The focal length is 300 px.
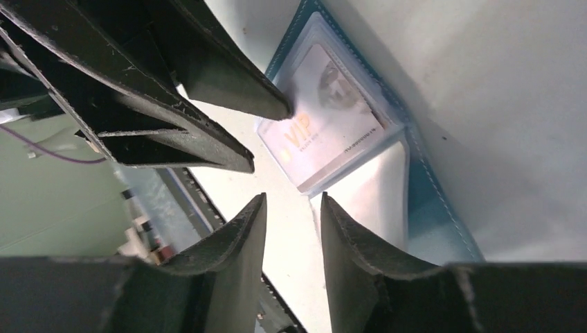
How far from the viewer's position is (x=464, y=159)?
0.419 feet

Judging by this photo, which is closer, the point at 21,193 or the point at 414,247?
the point at 414,247

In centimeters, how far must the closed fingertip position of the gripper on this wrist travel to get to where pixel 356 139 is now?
4.4

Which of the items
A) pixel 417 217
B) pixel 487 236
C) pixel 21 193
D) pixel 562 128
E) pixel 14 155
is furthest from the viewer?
pixel 21 193

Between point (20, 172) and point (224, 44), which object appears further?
point (20, 172)

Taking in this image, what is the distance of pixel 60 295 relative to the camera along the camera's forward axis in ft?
0.10

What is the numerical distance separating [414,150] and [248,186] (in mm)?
186

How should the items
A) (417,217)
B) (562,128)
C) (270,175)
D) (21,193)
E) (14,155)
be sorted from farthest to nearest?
(21,193), (14,155), (270,175), (417,217), (562,128)

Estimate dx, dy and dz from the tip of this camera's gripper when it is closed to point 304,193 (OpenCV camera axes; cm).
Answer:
(0.7, 0.1, 5.2)

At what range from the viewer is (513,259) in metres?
0.13

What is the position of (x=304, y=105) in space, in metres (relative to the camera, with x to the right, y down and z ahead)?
(0.005, -0.033, 0.163)

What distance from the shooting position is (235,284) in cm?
6.5

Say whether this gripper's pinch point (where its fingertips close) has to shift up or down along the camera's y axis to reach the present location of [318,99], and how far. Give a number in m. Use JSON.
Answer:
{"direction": "up", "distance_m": 0.051}

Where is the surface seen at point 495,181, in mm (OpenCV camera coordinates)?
(82, 6, 122)

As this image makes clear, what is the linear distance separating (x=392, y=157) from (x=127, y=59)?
128 mm

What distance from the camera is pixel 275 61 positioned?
7.32 inches

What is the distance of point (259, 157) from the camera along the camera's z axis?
25.5 cm

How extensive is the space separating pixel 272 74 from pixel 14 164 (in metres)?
1.52

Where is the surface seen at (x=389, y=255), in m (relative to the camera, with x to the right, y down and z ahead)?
(0.024, 0.023, 0.076)

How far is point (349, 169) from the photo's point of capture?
166 mm

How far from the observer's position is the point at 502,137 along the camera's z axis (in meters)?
0.11

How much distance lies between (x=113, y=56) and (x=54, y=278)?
0.12 m

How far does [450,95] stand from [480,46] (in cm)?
2.1

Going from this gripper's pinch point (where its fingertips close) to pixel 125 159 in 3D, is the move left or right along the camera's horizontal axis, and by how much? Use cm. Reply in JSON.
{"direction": "left", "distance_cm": 9.2}

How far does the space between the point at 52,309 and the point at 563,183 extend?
5.59 inches

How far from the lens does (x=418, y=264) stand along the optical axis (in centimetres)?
6.8

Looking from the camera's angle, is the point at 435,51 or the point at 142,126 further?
the point at 142,126
